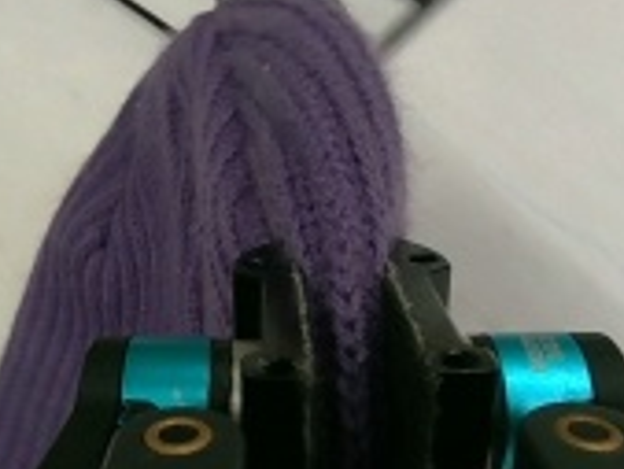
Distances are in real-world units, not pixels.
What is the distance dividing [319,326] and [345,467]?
19mm

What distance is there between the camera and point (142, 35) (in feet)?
1.025

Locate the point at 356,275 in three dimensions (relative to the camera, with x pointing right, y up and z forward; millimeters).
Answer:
(6, -6, 115)

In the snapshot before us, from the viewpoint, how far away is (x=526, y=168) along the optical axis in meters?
0.242

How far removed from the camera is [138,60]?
0.306 metres

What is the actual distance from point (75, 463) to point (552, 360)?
0.162 ft

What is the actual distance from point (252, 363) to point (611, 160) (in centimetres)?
18.4

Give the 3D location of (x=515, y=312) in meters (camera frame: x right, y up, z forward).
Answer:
(0.054, -0.021, 0.220)

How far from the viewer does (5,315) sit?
260 millimetres

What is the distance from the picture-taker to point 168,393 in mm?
82

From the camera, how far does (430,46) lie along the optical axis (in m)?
0.274

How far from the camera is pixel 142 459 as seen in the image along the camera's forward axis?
65mm

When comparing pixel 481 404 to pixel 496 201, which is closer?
pixel 481 404

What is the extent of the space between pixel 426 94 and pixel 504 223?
0.055 m

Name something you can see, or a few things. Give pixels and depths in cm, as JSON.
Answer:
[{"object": "knit", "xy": [337, 334], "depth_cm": 10.7}]

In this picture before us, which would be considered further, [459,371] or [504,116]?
[504,116]

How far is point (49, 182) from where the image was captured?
0.936 feet
